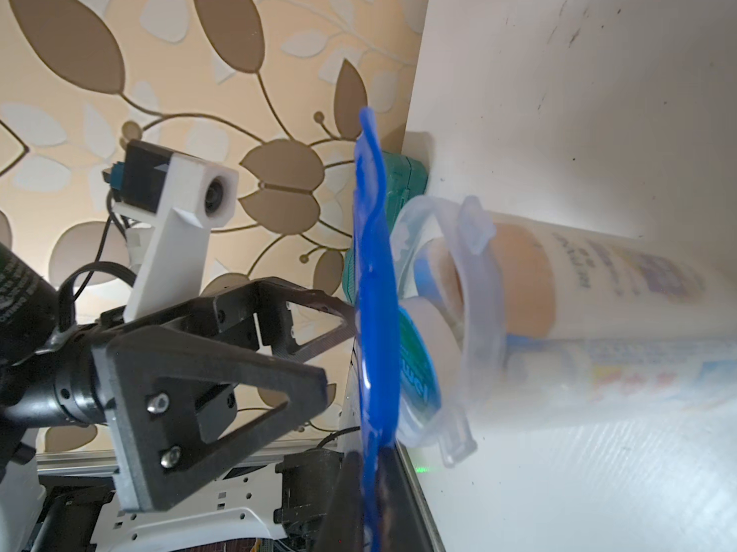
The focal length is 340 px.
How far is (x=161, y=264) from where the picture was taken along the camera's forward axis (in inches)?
7.17

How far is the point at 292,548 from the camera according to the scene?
35.5cm

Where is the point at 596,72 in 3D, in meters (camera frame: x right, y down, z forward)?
(0.136, -0.113, 0.203)

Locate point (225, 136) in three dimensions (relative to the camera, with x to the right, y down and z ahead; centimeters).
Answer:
(-21.7, -19.8, 51.0)

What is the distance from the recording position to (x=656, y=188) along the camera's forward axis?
167mm

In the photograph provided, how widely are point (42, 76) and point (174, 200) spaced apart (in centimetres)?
46.0

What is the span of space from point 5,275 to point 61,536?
29.1 cm

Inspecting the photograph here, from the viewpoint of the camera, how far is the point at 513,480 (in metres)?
0.247

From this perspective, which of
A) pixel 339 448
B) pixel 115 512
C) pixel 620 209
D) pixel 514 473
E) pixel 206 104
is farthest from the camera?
pixel 339 448

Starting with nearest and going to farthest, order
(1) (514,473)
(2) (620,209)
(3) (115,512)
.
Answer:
(2) (620,209)
(1) (514,473)
(3) (115,512)

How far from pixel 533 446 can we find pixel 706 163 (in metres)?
0.180

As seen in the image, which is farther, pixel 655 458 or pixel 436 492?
pixel 436 492

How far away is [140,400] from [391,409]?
120mm

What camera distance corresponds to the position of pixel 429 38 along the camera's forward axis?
0.430 meters

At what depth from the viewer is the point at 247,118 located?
0.508 m

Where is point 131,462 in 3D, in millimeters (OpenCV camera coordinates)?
(-101, 75, 141)

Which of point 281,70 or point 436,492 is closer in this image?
point 436,492

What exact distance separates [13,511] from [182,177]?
0.269m

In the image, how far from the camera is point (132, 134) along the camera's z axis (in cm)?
48.1

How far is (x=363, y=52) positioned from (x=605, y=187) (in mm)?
443

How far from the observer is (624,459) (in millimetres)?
174

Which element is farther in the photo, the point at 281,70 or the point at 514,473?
the point at 281,70

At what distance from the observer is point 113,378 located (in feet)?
0.447
